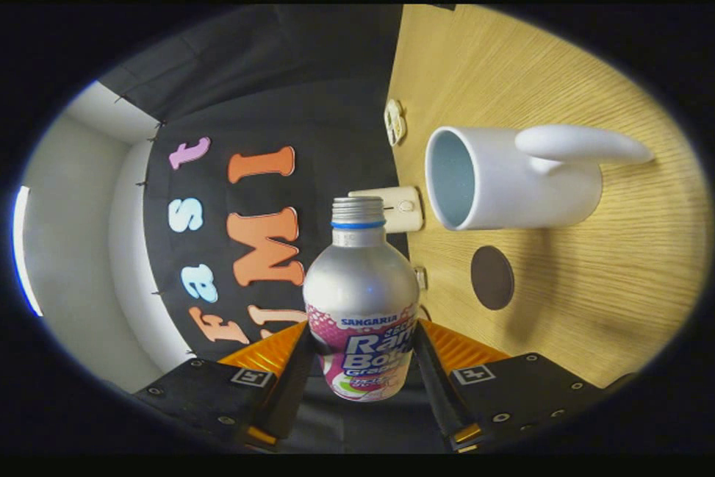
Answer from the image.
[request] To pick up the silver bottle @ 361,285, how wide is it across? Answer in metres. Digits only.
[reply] 0.055
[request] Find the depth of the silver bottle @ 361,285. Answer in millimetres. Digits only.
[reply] 103
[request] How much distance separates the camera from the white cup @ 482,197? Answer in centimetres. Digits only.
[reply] 8.4
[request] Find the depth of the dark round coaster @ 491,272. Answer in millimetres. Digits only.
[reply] 199
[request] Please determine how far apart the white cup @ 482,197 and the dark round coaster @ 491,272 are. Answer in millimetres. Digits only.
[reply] 151
